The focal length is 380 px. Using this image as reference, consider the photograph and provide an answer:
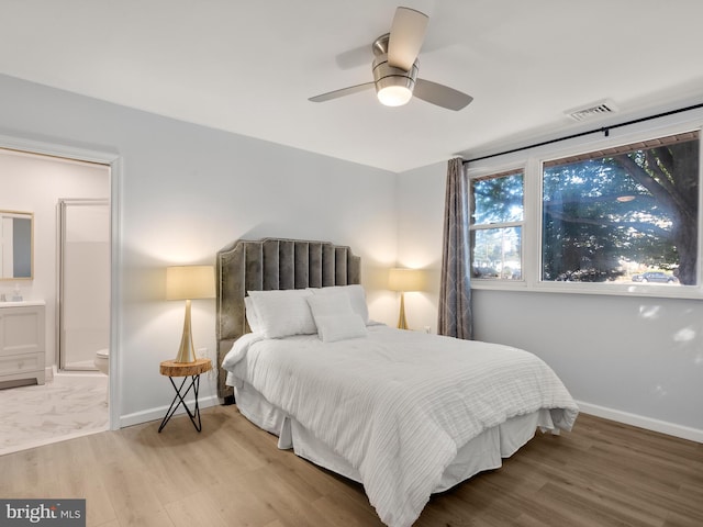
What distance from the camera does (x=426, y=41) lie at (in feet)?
7.07

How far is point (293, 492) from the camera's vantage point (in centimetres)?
213

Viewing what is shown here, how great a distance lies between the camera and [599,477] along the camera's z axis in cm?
232

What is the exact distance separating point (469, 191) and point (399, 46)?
9.16 ft

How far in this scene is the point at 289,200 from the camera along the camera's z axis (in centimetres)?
405

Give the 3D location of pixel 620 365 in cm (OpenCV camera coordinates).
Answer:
(227, 86, 318)

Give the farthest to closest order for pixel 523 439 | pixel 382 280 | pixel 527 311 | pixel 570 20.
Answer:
pixel 382 280 → pixel 527 311 → pixel 523 439 → pixel 570 20

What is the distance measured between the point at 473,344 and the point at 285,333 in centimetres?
155

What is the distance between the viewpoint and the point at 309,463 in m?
2.45

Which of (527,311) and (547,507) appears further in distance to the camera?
(527,311)

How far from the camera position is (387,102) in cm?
215

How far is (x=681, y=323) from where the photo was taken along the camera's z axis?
114 inches

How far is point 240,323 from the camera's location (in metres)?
3.50

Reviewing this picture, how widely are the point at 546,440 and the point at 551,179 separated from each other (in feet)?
7.87

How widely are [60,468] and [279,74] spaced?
2901 millimetres

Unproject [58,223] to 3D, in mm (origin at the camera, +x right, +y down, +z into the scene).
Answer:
(-3477, -476, 4477)

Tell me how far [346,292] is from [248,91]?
198 centimetres

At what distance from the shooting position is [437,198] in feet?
15.2

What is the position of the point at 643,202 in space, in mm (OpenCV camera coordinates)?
(2441, -510, 3154)

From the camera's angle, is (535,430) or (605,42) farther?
(535,430)

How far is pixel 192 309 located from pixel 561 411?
3109mm

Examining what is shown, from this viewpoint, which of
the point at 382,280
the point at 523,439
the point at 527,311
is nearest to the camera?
the point at 523,439
